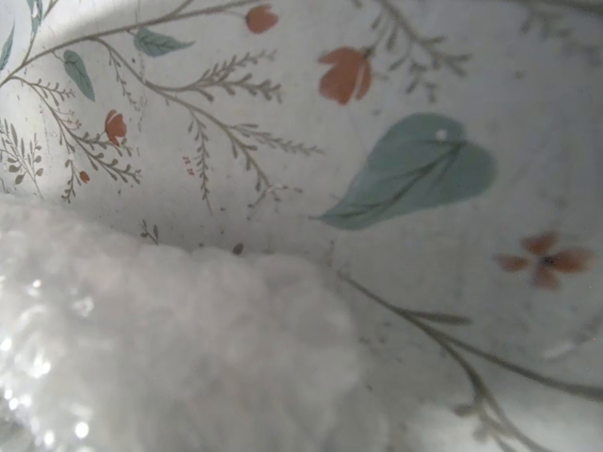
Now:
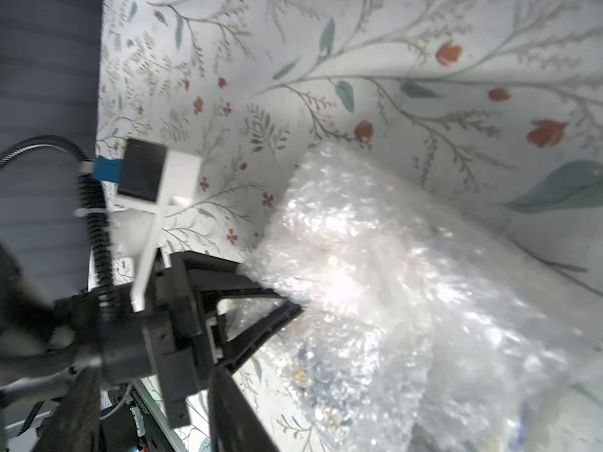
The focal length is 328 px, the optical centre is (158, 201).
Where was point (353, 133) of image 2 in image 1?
[105, 134]
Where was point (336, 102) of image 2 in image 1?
[71, 87]
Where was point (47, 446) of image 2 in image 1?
out of view
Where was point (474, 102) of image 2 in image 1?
[231, 41]
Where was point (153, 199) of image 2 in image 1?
moved
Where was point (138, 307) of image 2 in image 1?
out of view
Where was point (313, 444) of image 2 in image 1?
out of view
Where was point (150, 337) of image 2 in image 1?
out of view
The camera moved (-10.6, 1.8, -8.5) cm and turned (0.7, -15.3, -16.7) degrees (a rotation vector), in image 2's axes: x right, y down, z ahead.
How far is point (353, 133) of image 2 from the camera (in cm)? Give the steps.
Match in image 1: (105, 134)
Lens distortion: small
Without the rotation = (105, 134) rotated by (-0.7, 15.3, 16.7) degrees = (213, 138)
Disparity in x = 213 - 353 = -140 px
Pixels from centre = 213 - 158 = 55 px
Depth = (focal length * move right - pixels from centre * move ahead) / disparity = (328 * (-10.6) - 55 * (-8.5)) / (-140) = (-3476.8 - (-467.5)) / (-140) = -3009.3 / (-140) = 21.5 cm
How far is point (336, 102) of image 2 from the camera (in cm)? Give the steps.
Match in image 1: (71, 87)
Lens distortion: small, but non-square pixels can throw off triangulation
Estimated depth ≈ 22.2 cm
